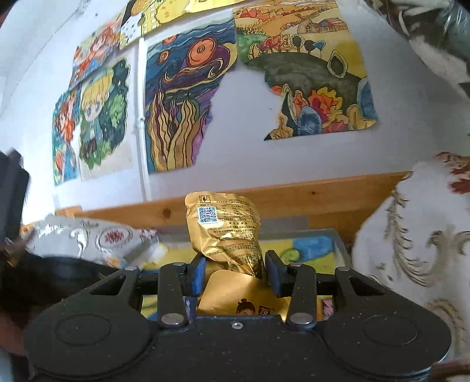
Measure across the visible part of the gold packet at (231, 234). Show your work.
Physical size ≈ 4.4 cm
Edges: (190, 239), (258, 232)
Size in the image = √((258 − 190)² + (239 − 232)²) = 68 px
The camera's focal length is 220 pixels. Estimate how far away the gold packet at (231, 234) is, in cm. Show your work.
Depth = focal length × physical size / size in the image = 220 × 4.4 / 68 = 14.2 cm
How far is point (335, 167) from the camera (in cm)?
39.2
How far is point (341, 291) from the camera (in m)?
0.070
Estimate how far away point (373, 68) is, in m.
0.330
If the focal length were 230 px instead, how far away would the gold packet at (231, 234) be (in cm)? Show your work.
Depth = focal length × physical size / size in the image = 230 × 4.4 / 68 = 14.9 cm
